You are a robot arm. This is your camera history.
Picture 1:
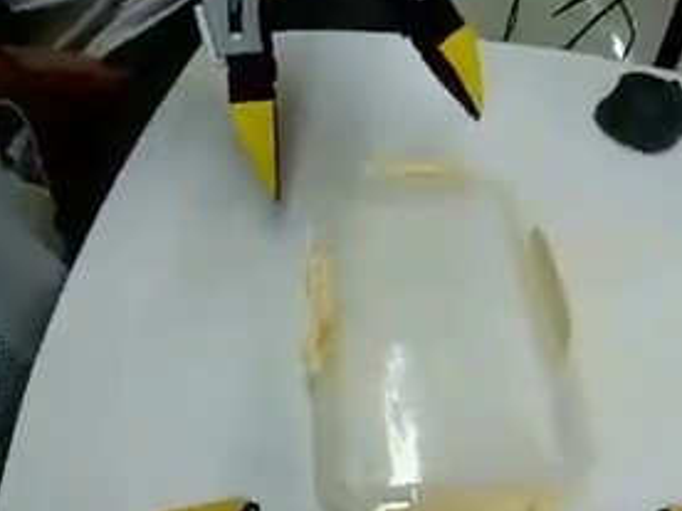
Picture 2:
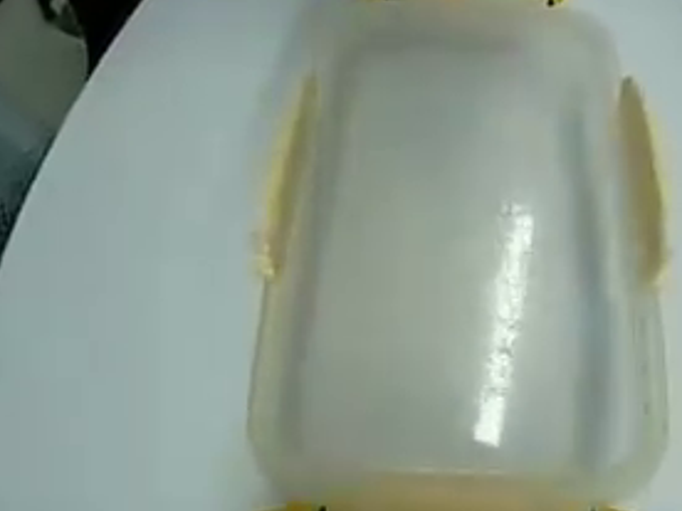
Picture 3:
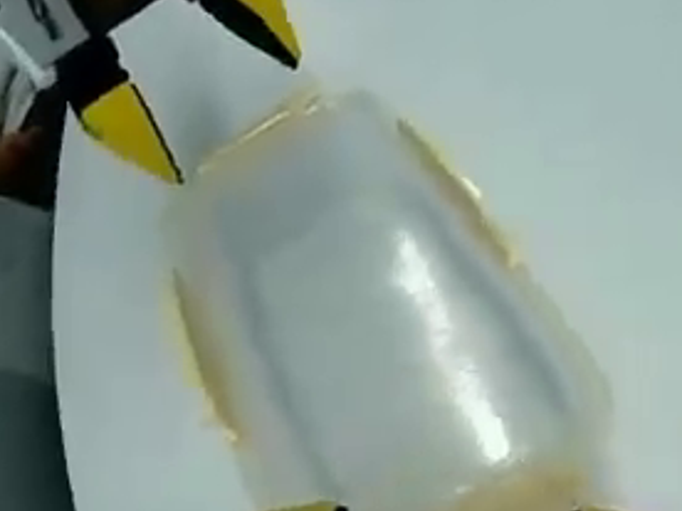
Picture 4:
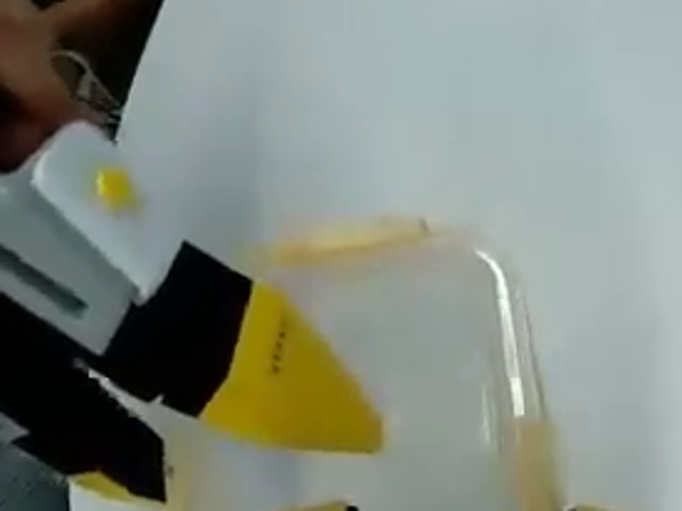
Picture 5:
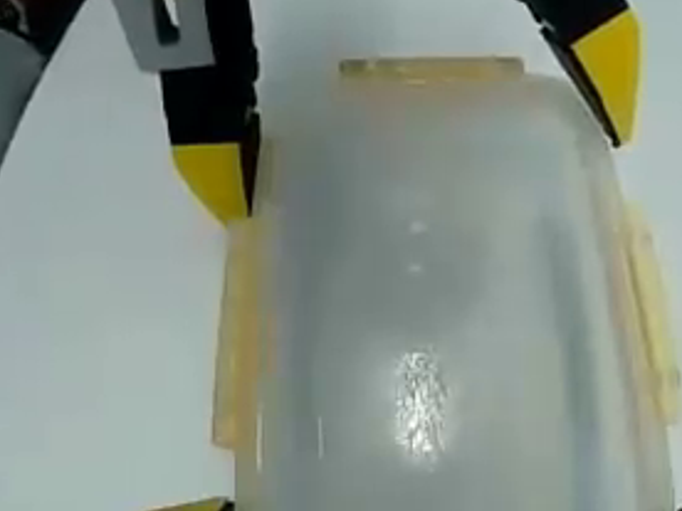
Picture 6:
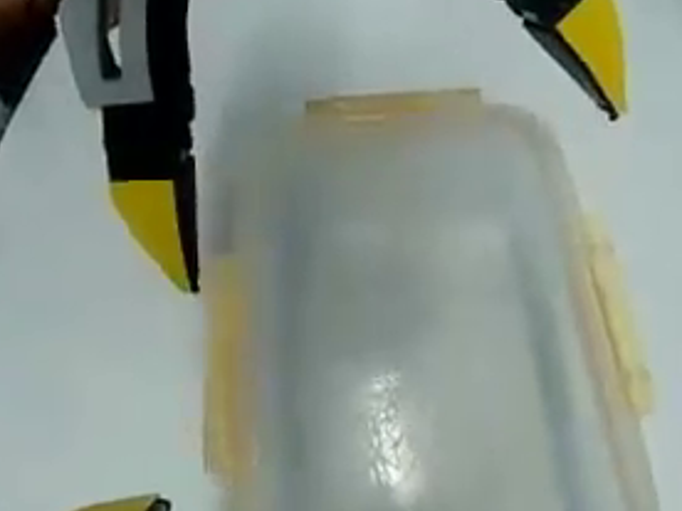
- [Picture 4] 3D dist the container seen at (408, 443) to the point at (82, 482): 0.13 m
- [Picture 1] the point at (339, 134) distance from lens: 0.32 m
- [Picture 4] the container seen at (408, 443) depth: 0.20 m
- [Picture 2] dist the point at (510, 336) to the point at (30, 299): 0.19 m
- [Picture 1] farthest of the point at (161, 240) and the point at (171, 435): The point at (161, 240)
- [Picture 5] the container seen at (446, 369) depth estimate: 0.17 m
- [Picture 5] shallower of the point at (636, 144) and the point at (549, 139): The point at (549, 139)
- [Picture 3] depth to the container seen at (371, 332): 0.24 m
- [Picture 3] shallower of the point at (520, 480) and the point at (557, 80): The point at (520, 480)
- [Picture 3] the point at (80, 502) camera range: 0.25 m
